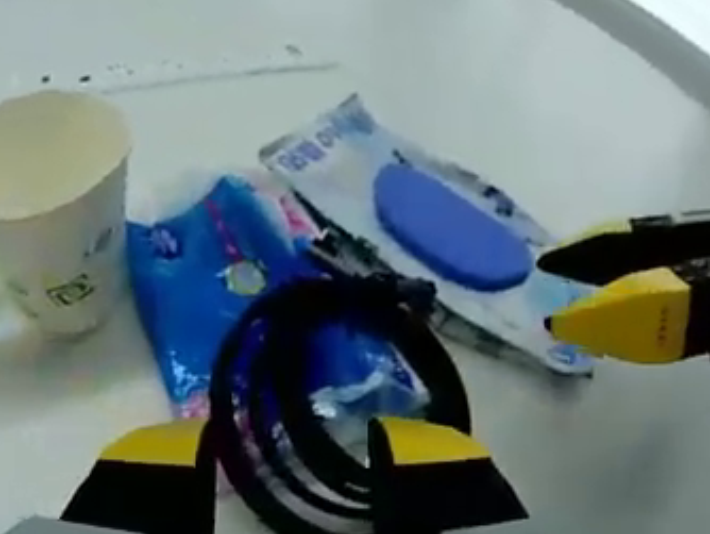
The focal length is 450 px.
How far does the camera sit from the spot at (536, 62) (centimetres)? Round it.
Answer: 58 cm.
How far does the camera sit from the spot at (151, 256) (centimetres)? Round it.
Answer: 19 cm.
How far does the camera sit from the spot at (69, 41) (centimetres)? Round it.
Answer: 34 cm.
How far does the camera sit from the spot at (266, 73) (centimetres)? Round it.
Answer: 36 cm.
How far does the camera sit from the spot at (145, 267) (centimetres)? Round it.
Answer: 19 cm.
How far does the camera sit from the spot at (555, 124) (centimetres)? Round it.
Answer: 44 cm.
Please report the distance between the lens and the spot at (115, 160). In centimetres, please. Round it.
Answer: 13 cm.
